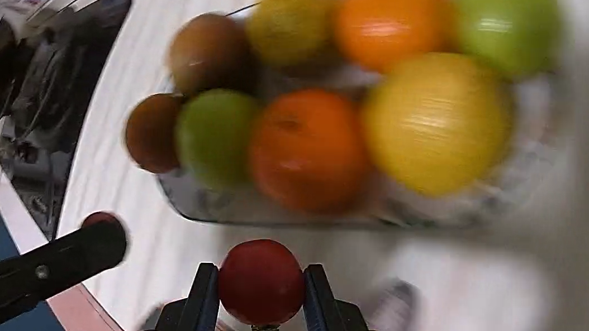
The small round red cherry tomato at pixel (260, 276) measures 3.2 centimetres across.
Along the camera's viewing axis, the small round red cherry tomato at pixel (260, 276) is 11.3 centimetres out.
